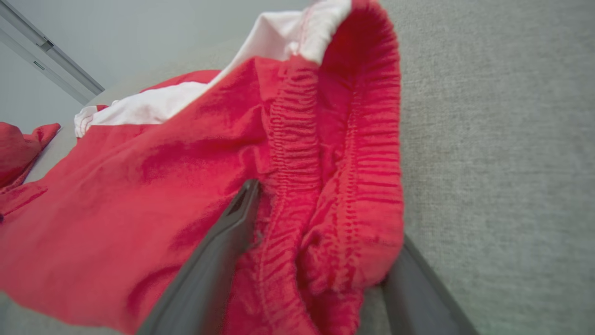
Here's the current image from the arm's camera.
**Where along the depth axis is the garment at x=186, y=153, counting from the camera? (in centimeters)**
11.2 cm

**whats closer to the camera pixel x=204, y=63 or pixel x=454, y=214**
pixel x=454, y=214

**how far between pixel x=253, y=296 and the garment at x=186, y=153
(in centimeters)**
7.2 cm

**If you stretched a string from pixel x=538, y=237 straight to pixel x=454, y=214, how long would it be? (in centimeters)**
2.2 cm

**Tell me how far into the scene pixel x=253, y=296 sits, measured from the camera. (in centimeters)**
7.9 cm

